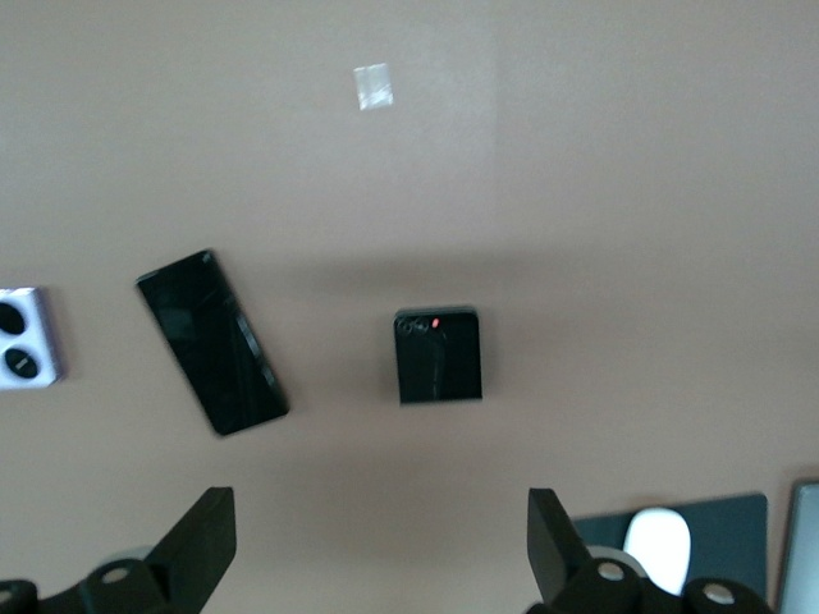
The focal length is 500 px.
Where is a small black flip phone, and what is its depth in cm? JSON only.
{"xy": [439, 354], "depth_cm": 41.6}
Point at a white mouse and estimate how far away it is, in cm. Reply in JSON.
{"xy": [655, 544], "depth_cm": 46.5}
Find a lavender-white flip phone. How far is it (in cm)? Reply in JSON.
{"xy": [26, 335], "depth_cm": 41.4}
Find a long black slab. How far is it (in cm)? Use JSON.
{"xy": [211, 340], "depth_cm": 41.9}
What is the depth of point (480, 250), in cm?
40.6
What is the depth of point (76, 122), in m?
0.38
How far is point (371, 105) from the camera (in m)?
0.38
